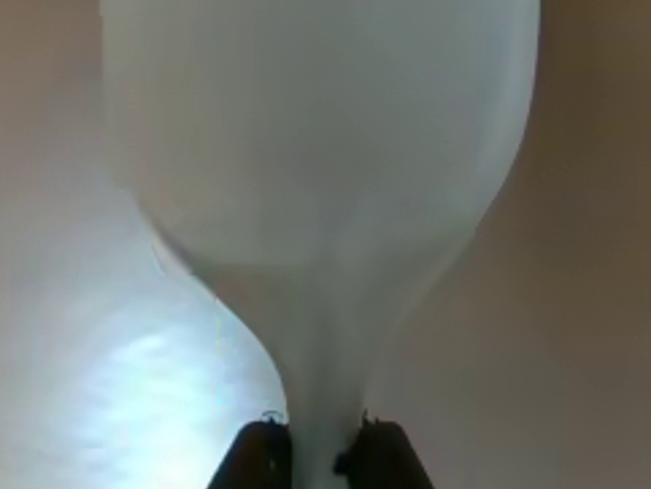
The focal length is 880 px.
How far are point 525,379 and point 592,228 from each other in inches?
1.93

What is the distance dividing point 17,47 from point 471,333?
150mm

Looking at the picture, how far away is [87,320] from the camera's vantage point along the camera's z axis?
0.248m

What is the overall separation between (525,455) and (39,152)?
0.167 meters

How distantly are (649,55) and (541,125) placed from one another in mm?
36

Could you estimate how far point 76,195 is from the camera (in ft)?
0.782

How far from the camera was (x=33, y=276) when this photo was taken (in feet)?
0.797

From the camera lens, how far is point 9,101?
0.754 ft

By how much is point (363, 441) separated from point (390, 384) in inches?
6.96

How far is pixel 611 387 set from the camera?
269mm

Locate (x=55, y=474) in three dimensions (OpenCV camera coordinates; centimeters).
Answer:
(-7.8, 6.6, 25.9)

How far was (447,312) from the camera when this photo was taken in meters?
0.257

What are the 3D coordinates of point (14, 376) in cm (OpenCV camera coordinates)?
(-8.8, 3.7, 25.0)

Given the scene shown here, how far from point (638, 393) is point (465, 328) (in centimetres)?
5.8

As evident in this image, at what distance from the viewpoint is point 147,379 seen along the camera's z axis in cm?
25.4

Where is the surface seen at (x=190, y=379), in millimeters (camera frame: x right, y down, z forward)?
(-39, 38, 255)

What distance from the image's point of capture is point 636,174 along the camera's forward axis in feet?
0.827

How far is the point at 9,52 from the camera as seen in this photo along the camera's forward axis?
0.227 m
